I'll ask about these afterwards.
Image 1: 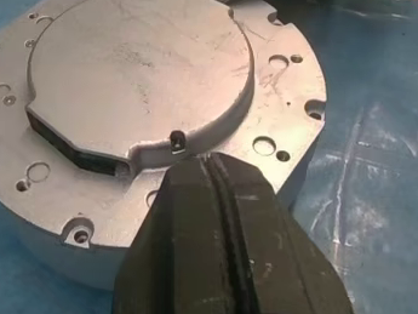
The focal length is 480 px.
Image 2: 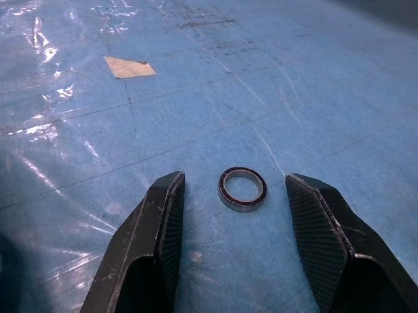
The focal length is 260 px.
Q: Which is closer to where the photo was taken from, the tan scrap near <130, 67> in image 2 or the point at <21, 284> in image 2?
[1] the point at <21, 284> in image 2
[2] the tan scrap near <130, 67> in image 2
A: 1
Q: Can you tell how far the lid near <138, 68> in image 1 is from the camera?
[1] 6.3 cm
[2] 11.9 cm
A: 2
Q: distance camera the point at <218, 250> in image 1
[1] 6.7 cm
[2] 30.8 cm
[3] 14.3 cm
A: 1
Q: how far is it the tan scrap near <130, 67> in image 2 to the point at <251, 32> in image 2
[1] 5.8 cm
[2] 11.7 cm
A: 2
